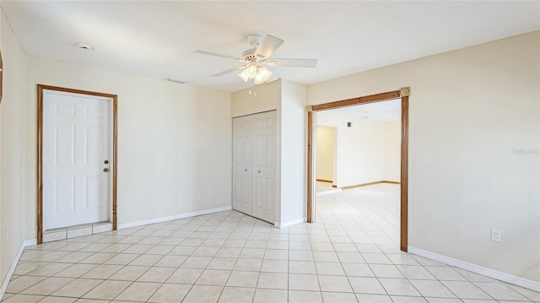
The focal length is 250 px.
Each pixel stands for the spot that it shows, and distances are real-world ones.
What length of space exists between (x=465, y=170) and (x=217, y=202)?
408cm

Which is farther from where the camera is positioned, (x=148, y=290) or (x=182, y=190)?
(x=182, y=190)

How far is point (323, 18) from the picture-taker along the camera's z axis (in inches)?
88.1

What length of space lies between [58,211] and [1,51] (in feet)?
7.61

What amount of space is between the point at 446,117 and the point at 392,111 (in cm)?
452

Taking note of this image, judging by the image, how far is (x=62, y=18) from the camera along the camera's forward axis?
228 cm

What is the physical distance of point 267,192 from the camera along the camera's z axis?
4.48 metres

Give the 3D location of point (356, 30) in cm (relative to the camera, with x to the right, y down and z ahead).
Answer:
(84, -117, 245)

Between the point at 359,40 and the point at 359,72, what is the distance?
109cm

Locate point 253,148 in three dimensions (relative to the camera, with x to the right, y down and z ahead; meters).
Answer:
(-0.31, -0.06, 4.79)

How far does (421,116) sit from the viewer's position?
3105 mm

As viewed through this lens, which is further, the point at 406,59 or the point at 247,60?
the point at 406,59

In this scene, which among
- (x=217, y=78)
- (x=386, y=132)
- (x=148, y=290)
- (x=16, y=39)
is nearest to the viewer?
(x=148, y=290)

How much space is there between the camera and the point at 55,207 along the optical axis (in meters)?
3.56

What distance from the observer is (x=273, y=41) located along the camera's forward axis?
2.05 m

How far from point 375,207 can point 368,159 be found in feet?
12.0

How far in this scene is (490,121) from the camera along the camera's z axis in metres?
2.60

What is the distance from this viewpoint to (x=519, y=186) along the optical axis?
2443 millimetres

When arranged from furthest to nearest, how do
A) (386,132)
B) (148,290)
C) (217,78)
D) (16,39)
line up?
(386,132), (217,78), (16,39), (148,290)

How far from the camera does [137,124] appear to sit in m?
4.12

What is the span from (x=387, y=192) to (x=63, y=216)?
765cm

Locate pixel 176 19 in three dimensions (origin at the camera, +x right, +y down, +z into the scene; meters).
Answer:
(-0.84, -1.19, 2.29)

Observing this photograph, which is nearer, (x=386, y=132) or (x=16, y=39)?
(x=16, y=39)
